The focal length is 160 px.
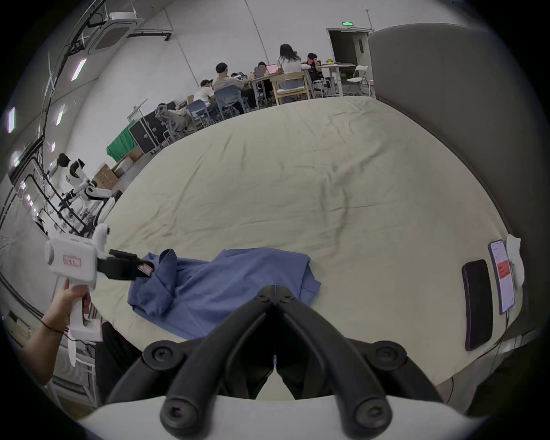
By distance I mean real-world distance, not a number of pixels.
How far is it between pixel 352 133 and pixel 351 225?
0.417 meters

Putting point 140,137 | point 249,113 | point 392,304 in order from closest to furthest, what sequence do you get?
point 392,304 → point 249,113 → point 140,137

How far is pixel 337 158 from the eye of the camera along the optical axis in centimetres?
42.3

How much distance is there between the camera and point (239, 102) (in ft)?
8.845

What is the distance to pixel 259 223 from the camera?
1.134ft

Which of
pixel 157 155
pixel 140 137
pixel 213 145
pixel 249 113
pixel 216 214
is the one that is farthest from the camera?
pixel 140 137

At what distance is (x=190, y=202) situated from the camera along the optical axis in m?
0.479

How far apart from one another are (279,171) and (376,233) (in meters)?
0.302

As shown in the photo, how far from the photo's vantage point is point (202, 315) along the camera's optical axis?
232 millimetres

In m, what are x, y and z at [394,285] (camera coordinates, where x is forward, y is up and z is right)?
(0.197, -0.102, 0.185)

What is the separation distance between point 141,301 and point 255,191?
1.243 ft

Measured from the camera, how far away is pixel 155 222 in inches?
18.65

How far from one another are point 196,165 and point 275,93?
2395 millimetres

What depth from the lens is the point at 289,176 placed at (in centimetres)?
42.2

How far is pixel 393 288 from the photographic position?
7.66 inches

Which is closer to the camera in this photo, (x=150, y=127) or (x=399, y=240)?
(x=399, y=240)

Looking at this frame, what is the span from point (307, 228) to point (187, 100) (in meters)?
4.807

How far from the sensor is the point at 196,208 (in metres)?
0.445

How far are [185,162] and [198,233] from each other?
573mm

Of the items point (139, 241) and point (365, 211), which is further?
point (139, 241)

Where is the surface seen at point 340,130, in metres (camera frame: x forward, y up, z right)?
(0.531, 0.343, 0.252)

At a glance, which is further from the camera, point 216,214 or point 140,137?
point 140,137

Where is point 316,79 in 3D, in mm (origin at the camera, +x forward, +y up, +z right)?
(2670, 3142, 921)
